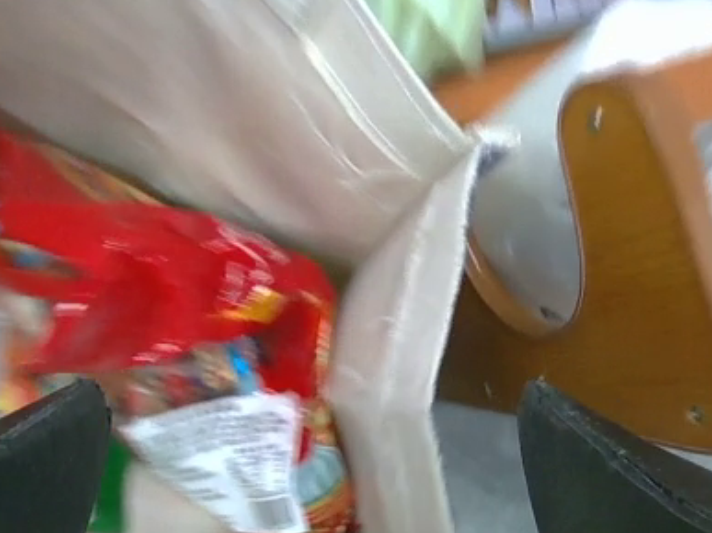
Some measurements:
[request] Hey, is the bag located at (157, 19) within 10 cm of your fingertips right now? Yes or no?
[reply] No.
